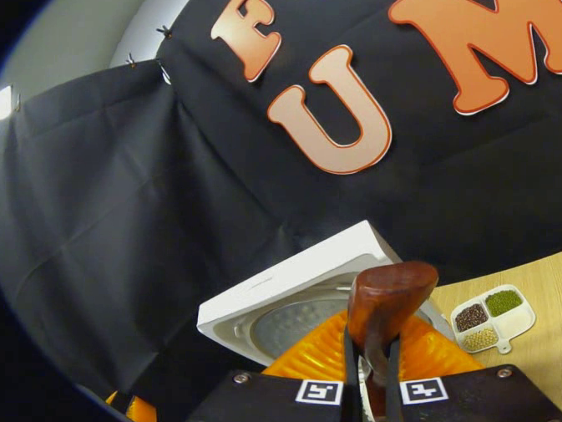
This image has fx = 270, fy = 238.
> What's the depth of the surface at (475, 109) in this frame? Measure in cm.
About 37.0 centimeters
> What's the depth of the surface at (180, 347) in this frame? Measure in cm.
About 60.0 centimeters
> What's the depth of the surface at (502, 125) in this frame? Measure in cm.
About 35.2 centimeters
